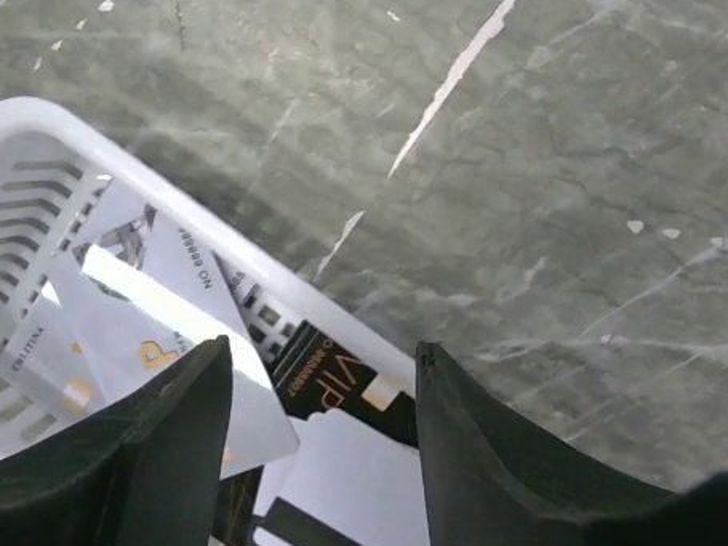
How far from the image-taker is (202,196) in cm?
22.0

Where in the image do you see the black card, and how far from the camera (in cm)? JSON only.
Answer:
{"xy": [327, 367], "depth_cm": 21.2}

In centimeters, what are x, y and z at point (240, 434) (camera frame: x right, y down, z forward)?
(-3.9, 5.1, 21.9)

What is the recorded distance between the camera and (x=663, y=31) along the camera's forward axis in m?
0.197

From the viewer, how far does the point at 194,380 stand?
0.113 meters

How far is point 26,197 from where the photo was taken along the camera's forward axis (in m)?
0.211

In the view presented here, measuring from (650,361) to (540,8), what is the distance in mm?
111

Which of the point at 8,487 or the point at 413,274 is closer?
the point at 8,487

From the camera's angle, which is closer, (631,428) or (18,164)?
(18,164)

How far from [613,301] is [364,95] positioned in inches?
3.88

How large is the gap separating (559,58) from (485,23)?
0.024m

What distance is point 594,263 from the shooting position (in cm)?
21.2

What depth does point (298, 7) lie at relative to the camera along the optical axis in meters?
0.205

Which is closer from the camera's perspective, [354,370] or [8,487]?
[8,487]

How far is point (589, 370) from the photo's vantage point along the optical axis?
219 millimetres

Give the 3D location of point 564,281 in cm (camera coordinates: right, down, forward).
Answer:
(6.1, 0.2, 21.4)

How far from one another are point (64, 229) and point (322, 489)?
118 mm

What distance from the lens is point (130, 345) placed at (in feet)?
0.721
